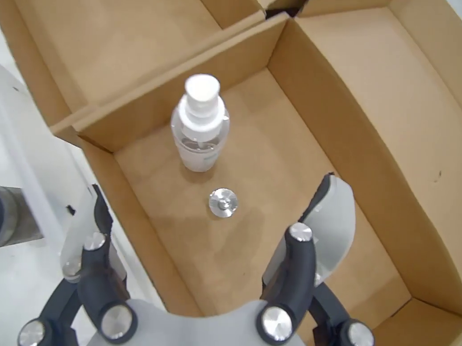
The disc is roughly 31mm across.
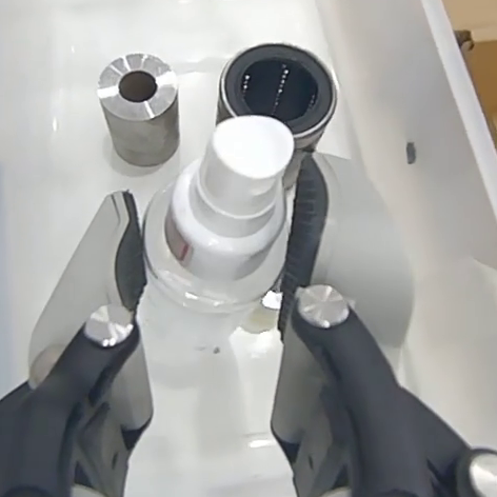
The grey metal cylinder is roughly 35mm across.
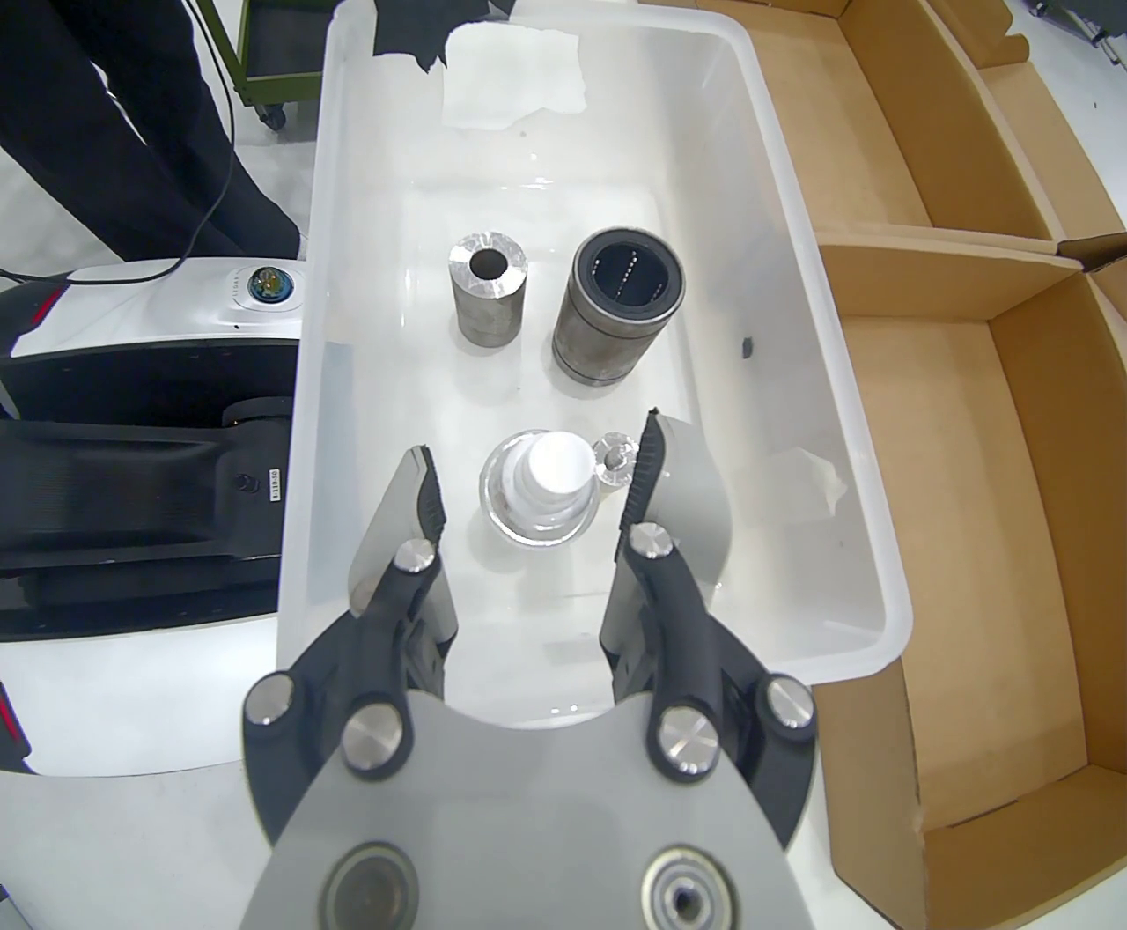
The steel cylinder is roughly 35mm across.
